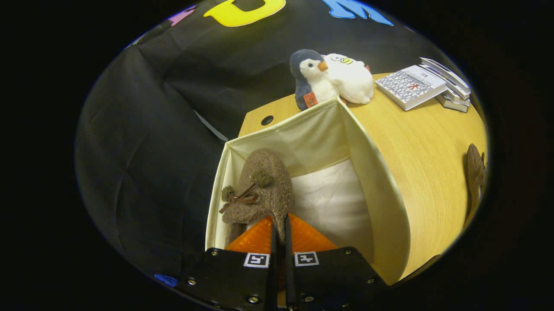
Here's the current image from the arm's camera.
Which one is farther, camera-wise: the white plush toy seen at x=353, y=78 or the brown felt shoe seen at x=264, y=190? Comparing how far the white plush toy seen at x=353, y=78 and the brown felt shoe seen at x=264, y=190 are from the camera, the farther is the white plush toy.
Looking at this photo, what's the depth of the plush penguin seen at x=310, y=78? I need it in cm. As far as I can tell, the plush penguin seen at x=310, y=78 is 28.4 cm from the camera.
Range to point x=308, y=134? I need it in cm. The distance between the camera and point x=308, y=134 comes out to 19.8 cm.
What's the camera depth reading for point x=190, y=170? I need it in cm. The distance from the camera to point x=190, y=170 is 62.3 cm.
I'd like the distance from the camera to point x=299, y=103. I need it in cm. As far as I can tell, point x=299, y=103 is 33.3 cm from the camera.
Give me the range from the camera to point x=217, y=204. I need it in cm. The camera sees point x=217, y=204 at a depth of 15.6 cm.
